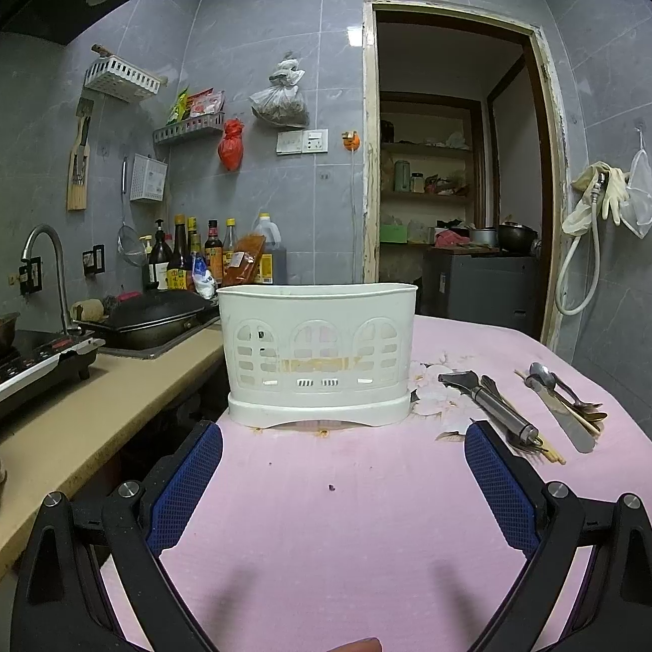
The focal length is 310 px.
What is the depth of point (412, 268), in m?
2.167
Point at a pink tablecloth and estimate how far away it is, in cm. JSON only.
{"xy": [339, 527], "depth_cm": 17.2}
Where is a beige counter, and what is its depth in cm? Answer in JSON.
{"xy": [88, 401], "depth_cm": 28.5}
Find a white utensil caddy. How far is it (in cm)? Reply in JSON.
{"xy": [317, 354], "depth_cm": 26.3}
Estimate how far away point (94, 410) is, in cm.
27.0
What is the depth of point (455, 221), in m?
2.020
